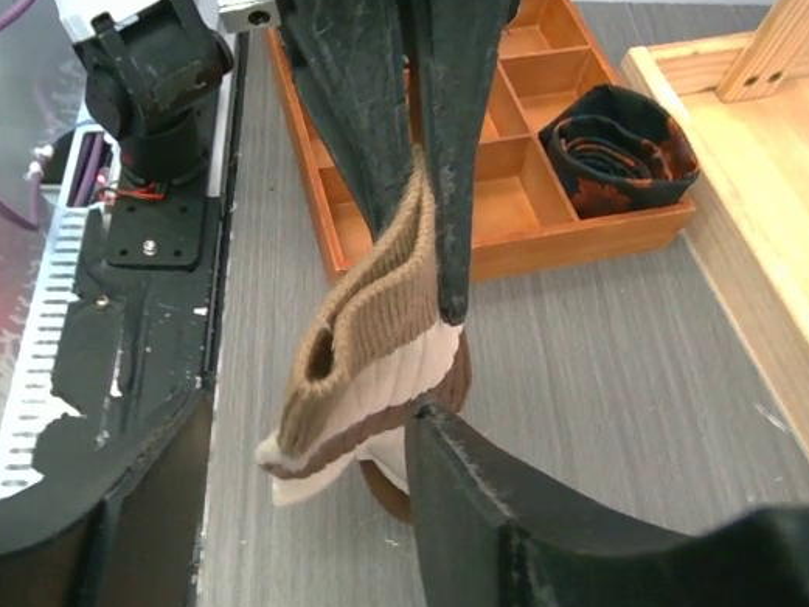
You're trying to reach the tan sock. Move left or right?
Pretty sure it's right.
Estimate the camera's range to the tan sock. Report lengths in centimeters. Roughly is fine.
Around 13 cm.
